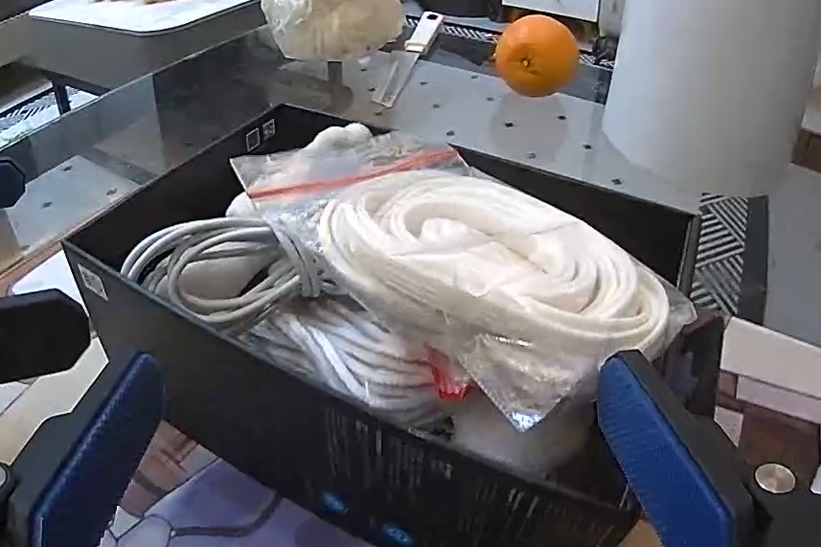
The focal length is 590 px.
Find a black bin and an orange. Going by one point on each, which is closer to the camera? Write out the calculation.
Black bin: pixel (499, 533), depth ~ 12.0 cm
Orange: pixel (536, 48), depth ~ 41.1 cm
Comparison: 12.0 < 41.1
Closer to the camera: black bin
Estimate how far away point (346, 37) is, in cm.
49.1
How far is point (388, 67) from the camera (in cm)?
49.1
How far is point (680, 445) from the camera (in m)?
0.076
